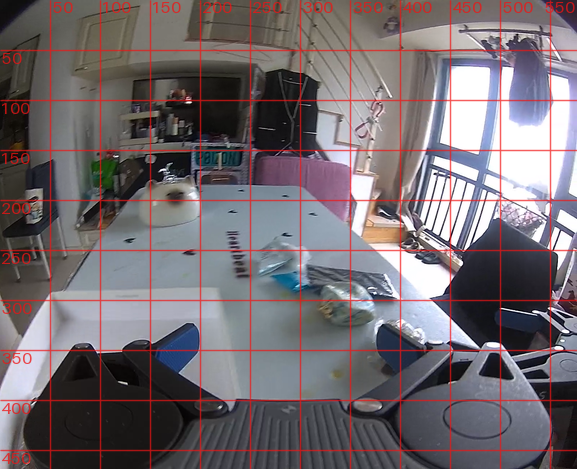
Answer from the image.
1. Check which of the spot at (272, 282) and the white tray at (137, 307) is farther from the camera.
The spot at (272, 282)
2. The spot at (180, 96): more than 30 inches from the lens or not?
Yes
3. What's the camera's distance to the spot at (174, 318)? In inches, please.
14.0 inches
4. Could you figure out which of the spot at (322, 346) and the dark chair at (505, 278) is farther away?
The dark chair at (505, 278)
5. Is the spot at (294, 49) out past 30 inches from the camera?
Yes
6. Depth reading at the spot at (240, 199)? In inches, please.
35.4 inches
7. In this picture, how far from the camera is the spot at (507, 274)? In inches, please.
33.2 inches
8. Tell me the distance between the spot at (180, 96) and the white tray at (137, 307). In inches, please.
74.3 inches
